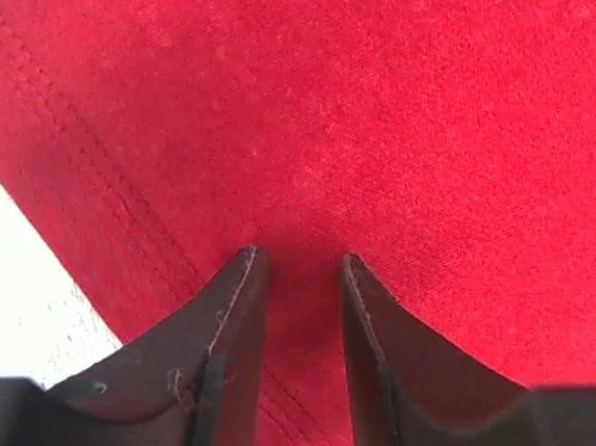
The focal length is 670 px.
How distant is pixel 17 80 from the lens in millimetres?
138

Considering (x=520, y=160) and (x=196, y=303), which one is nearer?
(x=196, y=303)

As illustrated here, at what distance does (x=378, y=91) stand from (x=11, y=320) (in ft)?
0.329

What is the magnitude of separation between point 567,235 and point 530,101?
32 mm

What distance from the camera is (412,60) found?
13.5cm

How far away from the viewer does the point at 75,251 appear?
0.496 feet

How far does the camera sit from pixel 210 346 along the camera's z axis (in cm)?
9.2

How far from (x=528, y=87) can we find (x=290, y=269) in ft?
0.211

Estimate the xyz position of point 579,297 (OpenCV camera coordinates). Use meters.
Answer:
(0.064, 0.017, 0.151)

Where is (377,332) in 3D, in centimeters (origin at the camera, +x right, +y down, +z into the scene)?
(1.1, 1.6, 9.6)

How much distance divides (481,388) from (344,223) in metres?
0.075

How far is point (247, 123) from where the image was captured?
0.460 feet

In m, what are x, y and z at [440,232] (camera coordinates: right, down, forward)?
(0.031, 0.002, 0.147)

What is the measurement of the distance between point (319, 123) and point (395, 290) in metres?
0.042

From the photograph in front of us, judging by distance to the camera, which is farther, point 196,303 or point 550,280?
point 550,280

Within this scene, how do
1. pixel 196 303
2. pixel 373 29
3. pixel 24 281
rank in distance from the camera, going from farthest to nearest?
pixel 24 281 > pixel 373 29 > pixel 196 303

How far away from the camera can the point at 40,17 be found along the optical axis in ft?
0.438

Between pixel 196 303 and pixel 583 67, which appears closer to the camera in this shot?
pixel 196 303

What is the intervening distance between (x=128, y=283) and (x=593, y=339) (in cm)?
10.8

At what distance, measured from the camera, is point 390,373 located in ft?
0.268

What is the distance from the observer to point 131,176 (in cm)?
14.5

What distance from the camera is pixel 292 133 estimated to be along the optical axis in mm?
141

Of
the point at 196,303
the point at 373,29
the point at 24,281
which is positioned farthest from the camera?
the point at 24,281
